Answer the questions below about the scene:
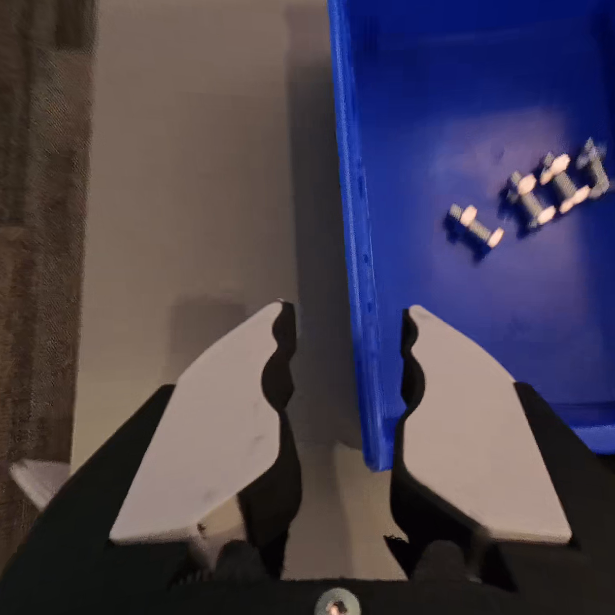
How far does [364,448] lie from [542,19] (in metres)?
0.312

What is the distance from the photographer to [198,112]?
1.003 ft

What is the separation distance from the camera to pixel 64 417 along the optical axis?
105.6 cm

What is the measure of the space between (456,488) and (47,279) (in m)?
1.282

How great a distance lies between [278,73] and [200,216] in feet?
0.389

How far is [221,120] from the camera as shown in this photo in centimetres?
30.2

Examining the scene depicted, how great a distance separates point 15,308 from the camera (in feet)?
3.723

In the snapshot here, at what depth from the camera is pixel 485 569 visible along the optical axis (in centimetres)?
5.8

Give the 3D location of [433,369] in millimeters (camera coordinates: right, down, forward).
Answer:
(31, 16, 93)

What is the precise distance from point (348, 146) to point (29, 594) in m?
0.169

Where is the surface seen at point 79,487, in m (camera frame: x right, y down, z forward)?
(-0.039, 0.032, 0.072)

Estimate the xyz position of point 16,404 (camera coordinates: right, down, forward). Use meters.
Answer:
(-0.727, 0.256, 1.081)

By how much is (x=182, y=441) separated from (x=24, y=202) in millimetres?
1360

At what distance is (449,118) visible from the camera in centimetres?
27.6

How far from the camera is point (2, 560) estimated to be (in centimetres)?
100.6

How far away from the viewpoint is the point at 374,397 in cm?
17.1

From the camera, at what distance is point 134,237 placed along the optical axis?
29.4 cm

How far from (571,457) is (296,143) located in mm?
269
